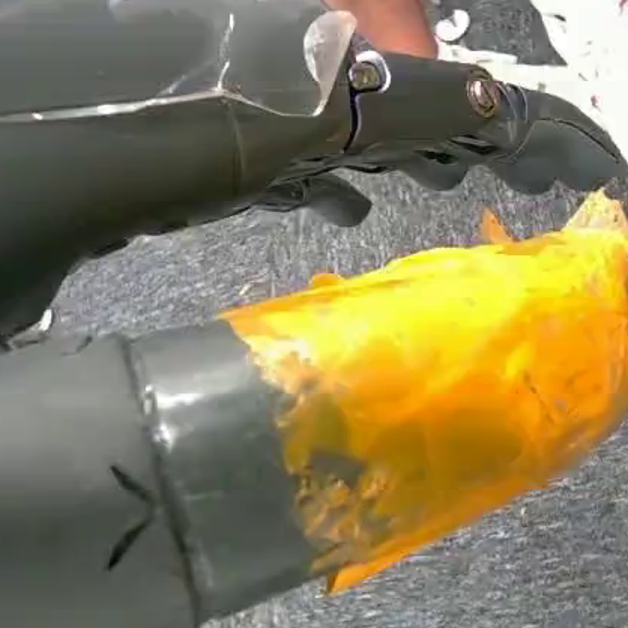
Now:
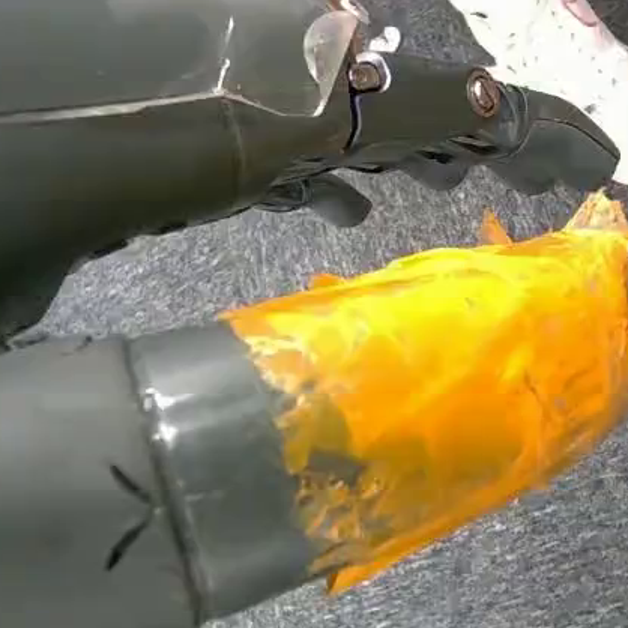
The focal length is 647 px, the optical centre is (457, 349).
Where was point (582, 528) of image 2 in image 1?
[585, 548]
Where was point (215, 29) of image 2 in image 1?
moved
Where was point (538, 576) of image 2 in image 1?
[535, 590]
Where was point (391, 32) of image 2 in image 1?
[460, 15]
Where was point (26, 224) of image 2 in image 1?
on the gripper
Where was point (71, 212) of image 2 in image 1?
on the gripper
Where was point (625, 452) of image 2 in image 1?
out of view
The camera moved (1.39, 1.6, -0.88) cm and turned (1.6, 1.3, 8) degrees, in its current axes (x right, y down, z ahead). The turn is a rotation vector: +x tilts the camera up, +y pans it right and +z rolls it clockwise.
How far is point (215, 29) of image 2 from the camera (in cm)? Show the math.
In image 1: it moved, so can't triangulate
Estimated depth ≈ 11.0 cm
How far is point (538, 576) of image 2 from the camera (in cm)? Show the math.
In image 1: (535, 590)
Lens distortion: small
Without the rotation = (535, 590) rotated by (-1.6, -1.3, -8) degrees = (555, 598)
Shift in y = 598 - 576 = 22 px
Pixels from centre = 598 - 349 = 249 px
Depth = (focal length × move down - pixels from centre × move ahead) / shift = (647 × 1.6 - 249 × (-0.88)) / 22 = (1035.2 - (-219.12)) / 22 = 1254.32 / 22 = 57.0 cm
